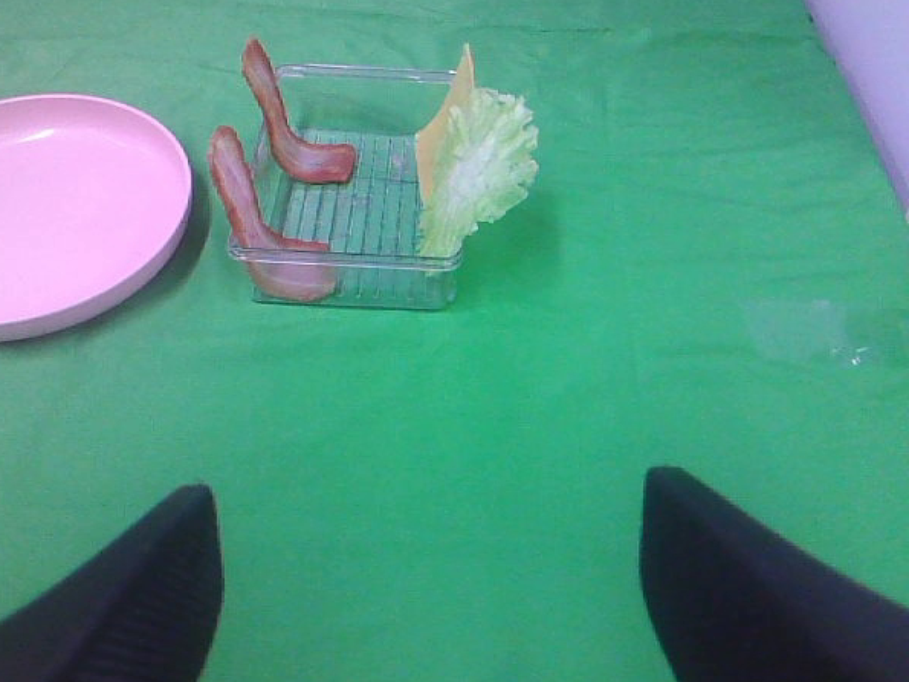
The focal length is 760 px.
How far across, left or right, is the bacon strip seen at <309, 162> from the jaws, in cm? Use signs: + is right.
-6.7
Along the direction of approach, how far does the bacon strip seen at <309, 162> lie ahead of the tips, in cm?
44.0
